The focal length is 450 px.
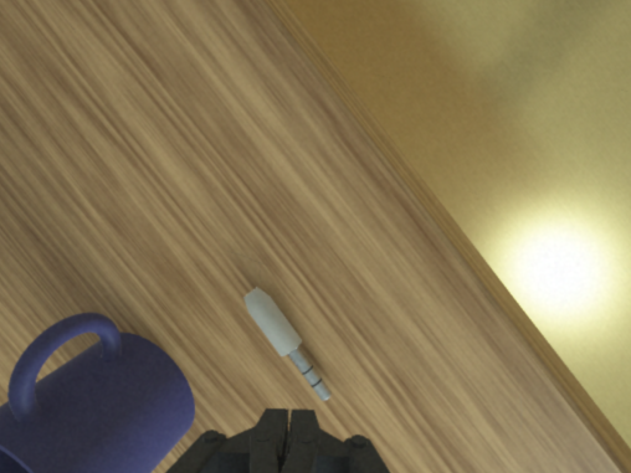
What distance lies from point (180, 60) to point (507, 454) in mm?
223

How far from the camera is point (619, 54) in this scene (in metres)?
0.708

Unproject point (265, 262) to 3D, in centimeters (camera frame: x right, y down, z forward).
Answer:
(-2.4, 1.3, 21.1)

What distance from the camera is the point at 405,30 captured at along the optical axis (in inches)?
31.68

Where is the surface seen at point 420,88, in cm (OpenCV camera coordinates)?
(18.9, -26.6, 82.5)

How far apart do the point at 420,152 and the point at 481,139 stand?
0.356ft

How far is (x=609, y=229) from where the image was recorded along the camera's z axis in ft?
2.580

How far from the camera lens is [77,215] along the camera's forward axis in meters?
0.246

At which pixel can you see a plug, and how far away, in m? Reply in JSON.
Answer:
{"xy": [283, 337], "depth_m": 0.207}

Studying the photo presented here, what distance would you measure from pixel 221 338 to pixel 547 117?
0.735 metres

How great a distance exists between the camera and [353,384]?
0.704 ft

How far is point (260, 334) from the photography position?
0.741ft

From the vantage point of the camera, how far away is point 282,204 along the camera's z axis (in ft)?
0.648

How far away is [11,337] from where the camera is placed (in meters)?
0.309

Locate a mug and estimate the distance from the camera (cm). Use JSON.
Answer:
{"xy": [72, 418], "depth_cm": 20.2}

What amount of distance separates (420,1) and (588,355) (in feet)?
2.372
